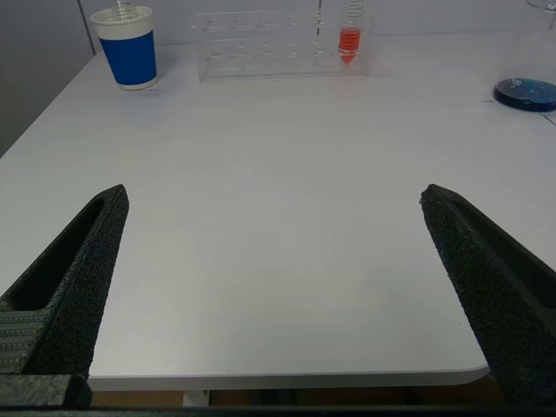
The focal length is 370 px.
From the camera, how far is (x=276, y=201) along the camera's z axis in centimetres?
33.0

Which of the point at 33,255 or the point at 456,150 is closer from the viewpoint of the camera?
the point at 33,255

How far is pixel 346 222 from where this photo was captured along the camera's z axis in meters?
0.31

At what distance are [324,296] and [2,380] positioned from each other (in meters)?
0.21

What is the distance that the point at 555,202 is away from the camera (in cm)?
32.9

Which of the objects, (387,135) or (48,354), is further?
(387,135)

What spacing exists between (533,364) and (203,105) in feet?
1.48

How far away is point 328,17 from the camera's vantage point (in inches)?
24.83

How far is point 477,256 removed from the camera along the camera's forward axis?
0.10 metres

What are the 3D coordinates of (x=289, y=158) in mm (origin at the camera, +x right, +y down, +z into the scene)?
(10, -51, 382)

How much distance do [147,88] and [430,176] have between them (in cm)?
39.2

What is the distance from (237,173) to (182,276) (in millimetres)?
129

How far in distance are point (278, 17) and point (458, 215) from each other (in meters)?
0.62

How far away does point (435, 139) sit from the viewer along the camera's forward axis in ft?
1.33

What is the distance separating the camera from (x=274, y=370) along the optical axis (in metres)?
0.22

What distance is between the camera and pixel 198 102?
47.8 cm

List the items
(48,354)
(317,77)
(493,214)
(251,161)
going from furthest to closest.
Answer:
(317,77) > (251,161) > (493,214) > (48,354)

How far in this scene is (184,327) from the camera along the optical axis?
237 millimetres

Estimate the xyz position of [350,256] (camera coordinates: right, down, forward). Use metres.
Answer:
(0.053, 0.036, 0.283)

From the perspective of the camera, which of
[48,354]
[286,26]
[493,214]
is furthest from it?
[286,26]

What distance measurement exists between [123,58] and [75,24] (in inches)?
11.31

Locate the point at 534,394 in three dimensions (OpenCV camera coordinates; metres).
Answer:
(0.049, 0.036, 0.076)

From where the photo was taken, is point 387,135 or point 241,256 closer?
point 241,256
